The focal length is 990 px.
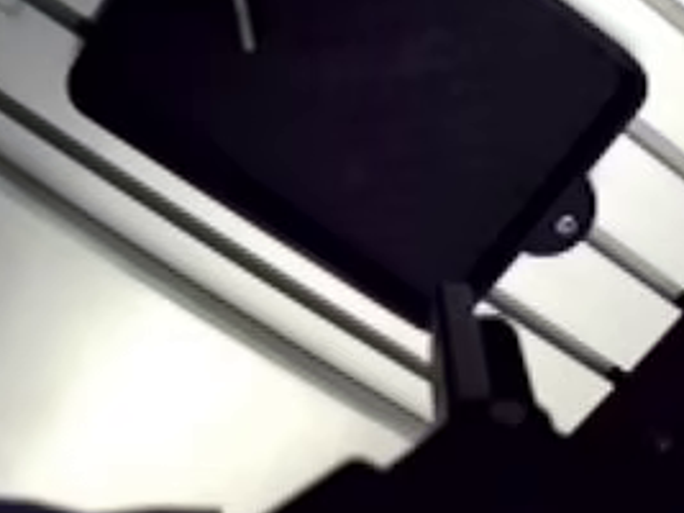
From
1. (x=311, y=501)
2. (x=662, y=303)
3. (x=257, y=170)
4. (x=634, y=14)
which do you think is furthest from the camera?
(x=662, y=303)

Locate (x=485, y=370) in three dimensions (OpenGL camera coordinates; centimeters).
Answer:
(2.0, -1.6, -13.9)

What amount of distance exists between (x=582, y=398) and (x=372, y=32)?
20.8 cm

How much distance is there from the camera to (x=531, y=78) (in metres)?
0.395

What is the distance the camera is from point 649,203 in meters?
0.423

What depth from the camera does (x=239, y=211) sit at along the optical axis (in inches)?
16.26

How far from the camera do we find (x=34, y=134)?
16.58 inches

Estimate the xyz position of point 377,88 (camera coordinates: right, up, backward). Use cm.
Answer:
(1.5, 6.9, -39.9)

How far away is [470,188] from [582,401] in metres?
0.130

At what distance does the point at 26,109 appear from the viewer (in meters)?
0.418

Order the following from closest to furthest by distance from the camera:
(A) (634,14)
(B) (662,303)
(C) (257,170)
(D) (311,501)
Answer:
(D) (311,501) < (A) (634,14) < (C) (257,170) < (B) (662,303)

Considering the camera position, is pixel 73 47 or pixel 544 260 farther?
pixel 544 260

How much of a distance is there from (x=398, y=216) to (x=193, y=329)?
108 millimetres

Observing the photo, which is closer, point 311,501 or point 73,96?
point 311,501

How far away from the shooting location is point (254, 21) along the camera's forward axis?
0.388 meters

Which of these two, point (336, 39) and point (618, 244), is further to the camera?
point (618, 244)

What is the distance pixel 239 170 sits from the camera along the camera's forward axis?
1.370 feet

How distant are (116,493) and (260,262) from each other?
153mm

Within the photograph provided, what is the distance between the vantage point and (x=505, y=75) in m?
0.395

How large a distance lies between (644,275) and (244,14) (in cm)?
21.8

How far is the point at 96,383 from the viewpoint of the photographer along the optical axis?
0.462 meters

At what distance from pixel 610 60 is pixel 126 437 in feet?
0.948

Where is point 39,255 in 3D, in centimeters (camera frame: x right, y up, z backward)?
(-13.7, 0.0, -43.3)
